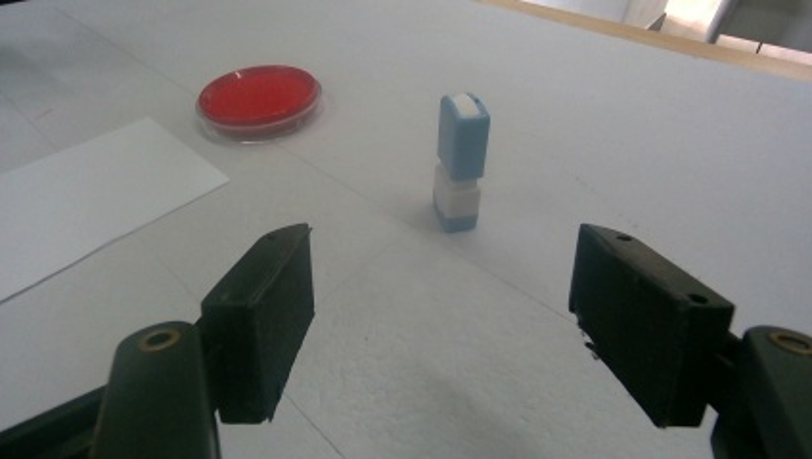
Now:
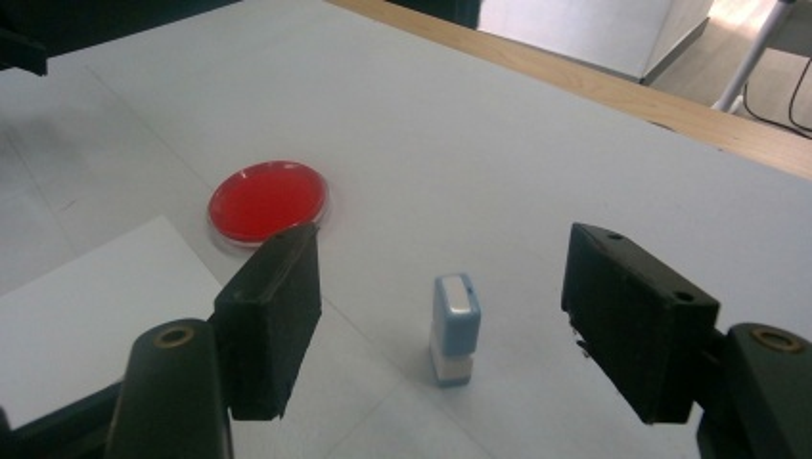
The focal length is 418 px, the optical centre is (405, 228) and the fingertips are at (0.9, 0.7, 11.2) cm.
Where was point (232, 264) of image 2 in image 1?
[224, 150]
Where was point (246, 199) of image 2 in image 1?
[238, 94]
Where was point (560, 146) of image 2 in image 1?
[547, 57]
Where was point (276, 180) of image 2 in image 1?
[269, 79]
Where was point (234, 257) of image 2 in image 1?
[225, 145]
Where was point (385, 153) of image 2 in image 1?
[376, 64]
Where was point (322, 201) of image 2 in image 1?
[315, 96]
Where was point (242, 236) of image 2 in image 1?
[234, 124]
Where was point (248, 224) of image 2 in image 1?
[240, 114]
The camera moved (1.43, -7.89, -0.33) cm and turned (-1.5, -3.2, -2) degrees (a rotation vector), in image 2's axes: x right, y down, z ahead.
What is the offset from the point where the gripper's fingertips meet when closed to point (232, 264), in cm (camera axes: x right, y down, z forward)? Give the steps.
Same point in image 1: (224, 150)
Lens distortion: small
Without the rotation = (224, 150) rotated by (1.5, 3.2, 2) degrees = (253, 135)
Disparity in y = 135 − 264 = -129 px
Pixels from centre = 135 − 228 = -93 px
Depth = (focal length × move down − pixels from centre × move ahead) ÷ disparity = (418 × (-7.89) − (-93) × (-0.33)) ÷ (-129) = (-3298.02 − 30.69) ÷ (-129) = -3328.71 ÷ (-129) = 25.8 cm
Right of the camera = (x − centre x) × depth ÷ focal length = (232 − 405) × 25.8 ÷ 418 = -10.7 cm
Down from the camera = (y − centre y) × depth ÷ focal length = (264 − 228) × 25.8 ÷ 418 = 2.2 cm
Offset = (right, down, depth) − fingertips = (-10.7, 2.2, 25.8) − (0.9, 0.7, 11.2) = (-11.6, 1.5, 14.6) cm
Would the fingertips close on that exact spot? no
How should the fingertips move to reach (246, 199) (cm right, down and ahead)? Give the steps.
Same point in image 1: (238, 94)
Lens distortion: small
Without the rotation = (238, 94) rotated by (1.5, 3.2, 2) degrees = (268, 79)
Disparity in y = 79 − 199 = -120 px
Pixels from centre = 79 − 228 = -149 px
Depth = (focal length × move down − pixels from centre × move ahead) ÷ disparity = (418 × (-7.89) − (-149) × (-0.33)) ÷ (-120) = (-3298.02 − 49.17) ÷ (-120) = -3347.19 ÷ (-120) = 27.9 cm
Right of the camera = (x − centre x) × depth ÷ focal length = (246 − 405) × 27.9 ÷ 418 = -10.6 cm
Down from the camera = (y − centre y) × depth ÷ focal length = (199 − 228) × 27.9 ÷ 418 = -1.9 cm
Offset = (right, down, depth) − fingertips = (-10.6, -1.9, 27.9) − (0.9, 0.7, 11.2) = (-11.5, -2.6, 16.7) cm
Would the fingertips close on that exact spot? no
